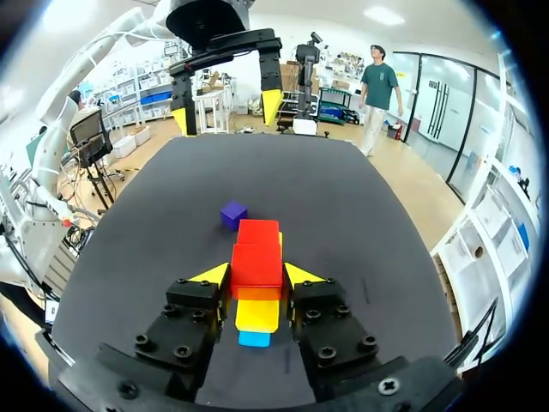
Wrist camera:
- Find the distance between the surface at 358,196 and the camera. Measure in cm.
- 35.8 cm
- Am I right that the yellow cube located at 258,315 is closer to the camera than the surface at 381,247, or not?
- yep
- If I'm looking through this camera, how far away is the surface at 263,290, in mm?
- 92 mm
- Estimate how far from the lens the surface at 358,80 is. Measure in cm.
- 330.4 cm
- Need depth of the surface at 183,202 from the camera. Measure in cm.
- 33.1 cm
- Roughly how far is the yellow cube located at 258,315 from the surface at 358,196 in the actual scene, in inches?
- 13.3 in
